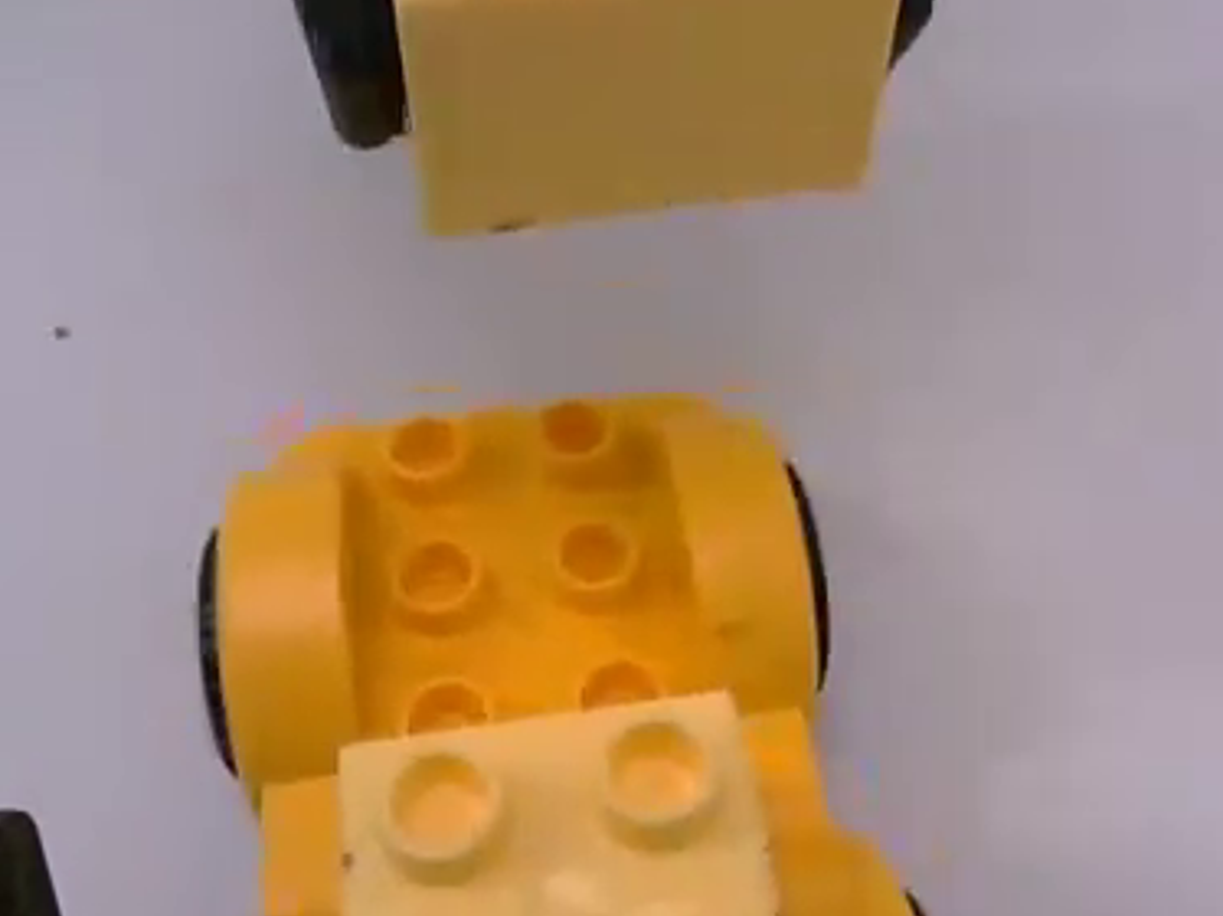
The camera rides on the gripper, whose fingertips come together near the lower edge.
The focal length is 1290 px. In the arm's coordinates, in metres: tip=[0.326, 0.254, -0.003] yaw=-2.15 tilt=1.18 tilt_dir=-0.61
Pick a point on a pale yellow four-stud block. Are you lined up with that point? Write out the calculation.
Pale yellow four-stud block: pixel (655, 83)
Spot straight below the gripper: (683, 877)
Gap right in the image ≈ -0.004 m
Gap up in the image ≈ 0.031 m
Image right, in the arm's axes = (cos(yaw), sin(yaw)) = (cos(-2.15), sin(-2.15)) = (-0.547, -0.837)
Image up, in the arm's axes = (-sin(yaw), cos(yaw)) = (0.837, -0.547)
Move = gap right × image right + gap up × image up = -0.004 × (-0.547, -0.837) + 0.031 × (0.837, -0.547) = (0.028, -0.014) m
New position = tip + move = (0.326, 0.254) + (0.028, -0.014) = (0.354, 0.240) m
Distance to move = √(0.028² + (-0.014)²) = 0.031 m
Lined up (within 0.02 m)? 0.031 ≥ 0.02, so no
